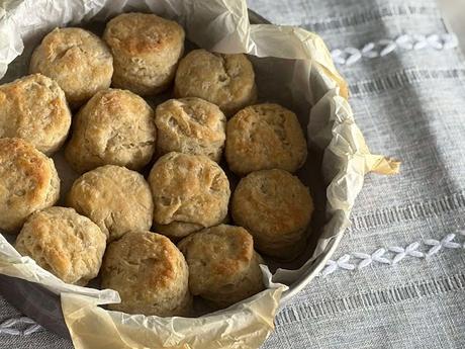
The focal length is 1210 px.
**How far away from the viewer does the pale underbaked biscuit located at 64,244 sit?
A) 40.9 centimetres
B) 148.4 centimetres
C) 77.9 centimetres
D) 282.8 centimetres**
C

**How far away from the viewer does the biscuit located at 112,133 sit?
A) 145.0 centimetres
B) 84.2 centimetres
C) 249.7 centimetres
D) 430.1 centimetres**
B

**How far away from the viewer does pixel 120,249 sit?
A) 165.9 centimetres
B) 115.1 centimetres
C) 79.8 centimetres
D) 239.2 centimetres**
C

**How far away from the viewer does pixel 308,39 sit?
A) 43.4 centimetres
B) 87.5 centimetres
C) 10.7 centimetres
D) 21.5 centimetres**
B

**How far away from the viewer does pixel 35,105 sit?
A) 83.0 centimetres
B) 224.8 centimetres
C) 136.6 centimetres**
A

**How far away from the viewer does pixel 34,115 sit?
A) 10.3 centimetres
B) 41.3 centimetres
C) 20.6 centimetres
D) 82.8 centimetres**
D

